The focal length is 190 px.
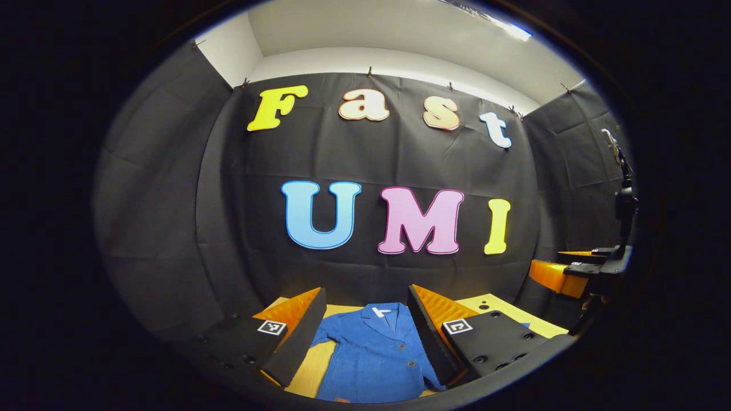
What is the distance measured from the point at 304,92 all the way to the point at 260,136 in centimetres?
33.2

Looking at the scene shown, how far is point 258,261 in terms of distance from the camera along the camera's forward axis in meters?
0.710

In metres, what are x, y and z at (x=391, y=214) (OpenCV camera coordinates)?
(0.101, 0.015, 0.698)

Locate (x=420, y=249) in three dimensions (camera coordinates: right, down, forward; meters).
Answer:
(0.227, 0.178, 0.710)

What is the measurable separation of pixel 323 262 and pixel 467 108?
1.115 meters

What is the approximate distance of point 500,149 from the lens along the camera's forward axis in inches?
27.67

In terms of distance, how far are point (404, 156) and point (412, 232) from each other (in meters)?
0.347

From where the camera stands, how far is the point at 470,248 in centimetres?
70.4

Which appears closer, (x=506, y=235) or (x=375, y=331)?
(x=375, y=331)

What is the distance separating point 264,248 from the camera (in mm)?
707

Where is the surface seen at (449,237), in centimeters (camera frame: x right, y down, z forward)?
(35.0, 12.2, 69.8)

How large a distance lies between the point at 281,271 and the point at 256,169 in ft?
1.735

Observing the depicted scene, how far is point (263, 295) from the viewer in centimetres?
72.7

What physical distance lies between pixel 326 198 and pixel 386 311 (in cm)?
58.8

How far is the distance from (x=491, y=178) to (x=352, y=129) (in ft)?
2.271

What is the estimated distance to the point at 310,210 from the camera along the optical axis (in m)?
0.699

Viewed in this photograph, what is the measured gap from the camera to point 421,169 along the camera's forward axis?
70.3 centimetres

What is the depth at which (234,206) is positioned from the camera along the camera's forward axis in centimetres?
69.6

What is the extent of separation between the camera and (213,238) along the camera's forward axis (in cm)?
62.7

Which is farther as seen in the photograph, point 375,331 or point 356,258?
point 356,258
